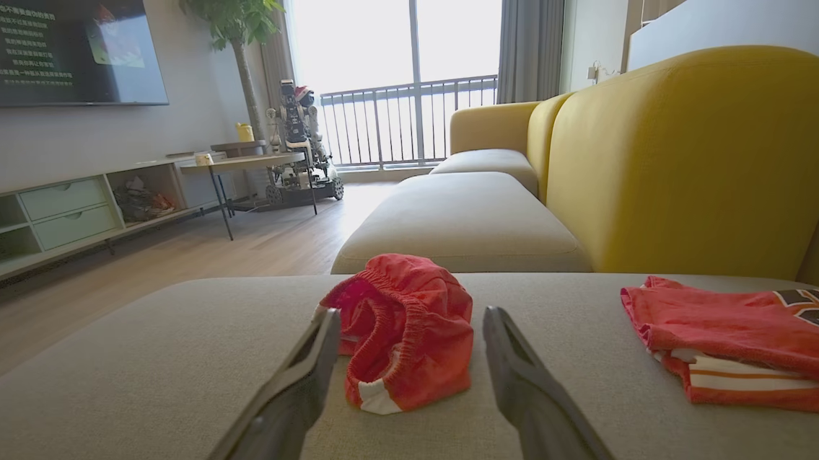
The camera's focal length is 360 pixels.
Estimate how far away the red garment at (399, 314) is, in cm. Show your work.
True span ≈ 13.6 cm
Opposite edges: (383, 254), (425, 403)
Apparent span = √((425 - 383)² + (403 - 254)²) = 155 px
Distance = focal length × true span / apparent span = 360 × 13.6 / 155 = 31.6 cm
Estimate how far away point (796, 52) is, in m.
0.500
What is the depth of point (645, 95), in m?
0.601
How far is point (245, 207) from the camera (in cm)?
299.1
